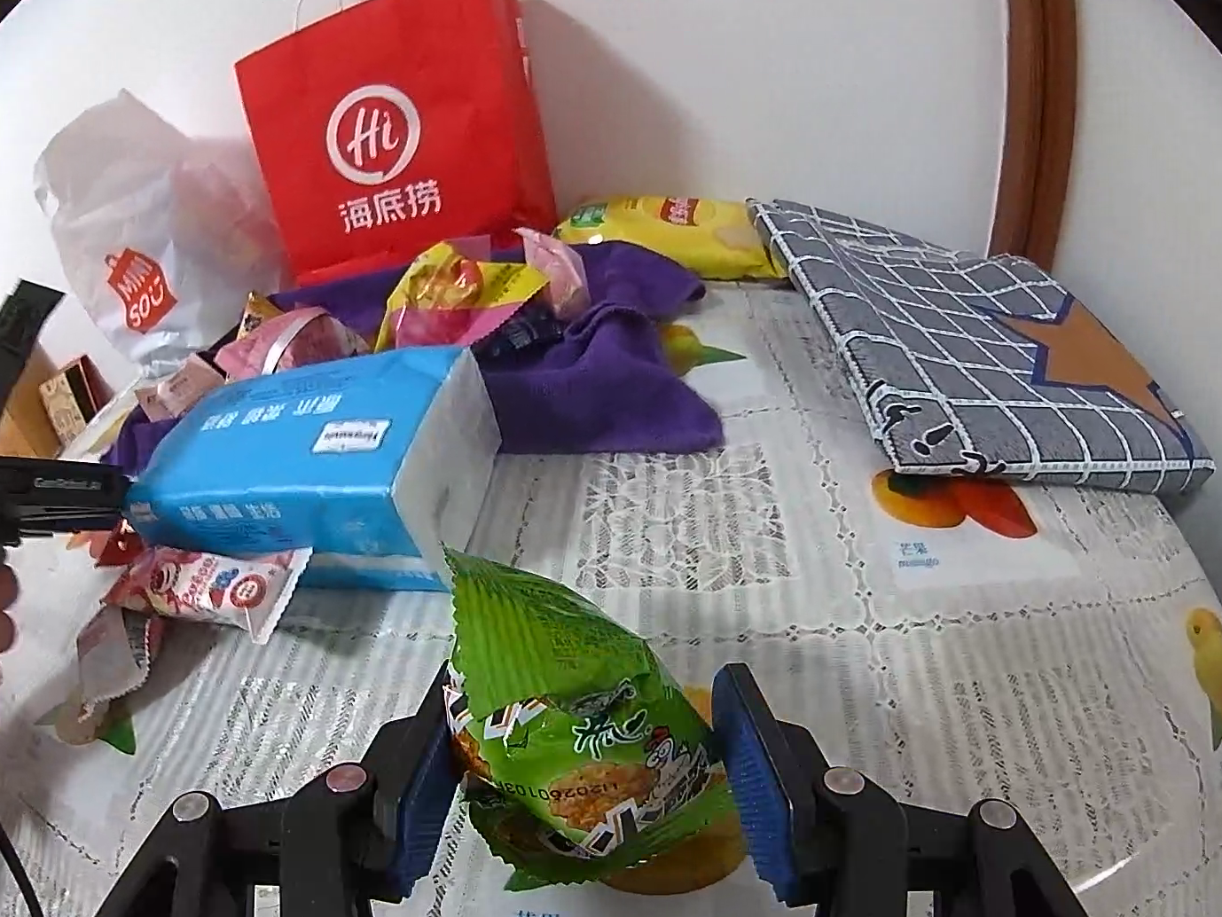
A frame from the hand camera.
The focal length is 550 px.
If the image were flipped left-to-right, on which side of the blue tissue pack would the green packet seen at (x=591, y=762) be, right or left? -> left
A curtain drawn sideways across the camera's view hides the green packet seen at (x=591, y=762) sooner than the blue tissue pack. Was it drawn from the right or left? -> right
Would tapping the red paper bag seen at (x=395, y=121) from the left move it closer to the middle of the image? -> yes
